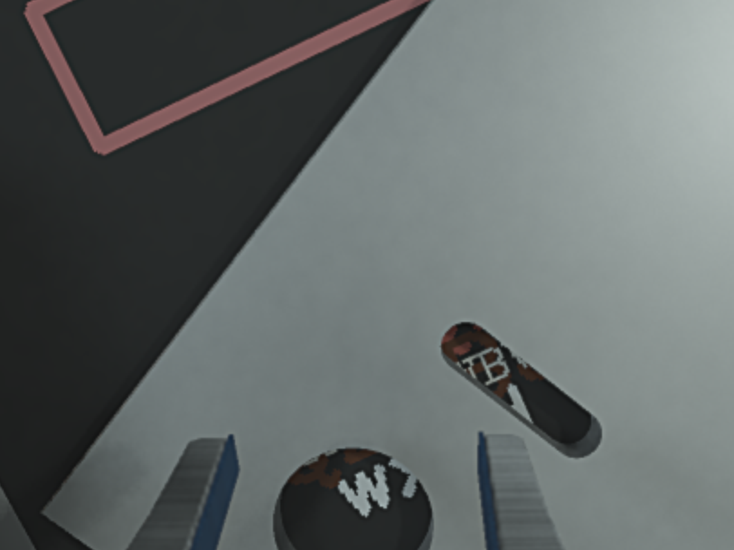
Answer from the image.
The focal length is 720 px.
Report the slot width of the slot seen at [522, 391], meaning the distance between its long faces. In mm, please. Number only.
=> 10
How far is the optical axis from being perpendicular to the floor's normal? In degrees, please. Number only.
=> 83
